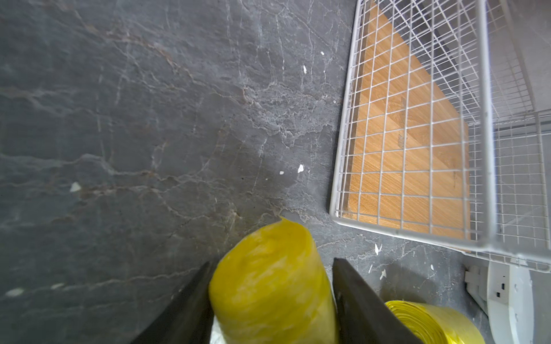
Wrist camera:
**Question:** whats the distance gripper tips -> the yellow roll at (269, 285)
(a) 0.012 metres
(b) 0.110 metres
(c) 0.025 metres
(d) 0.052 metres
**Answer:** (c) 0.025 metres

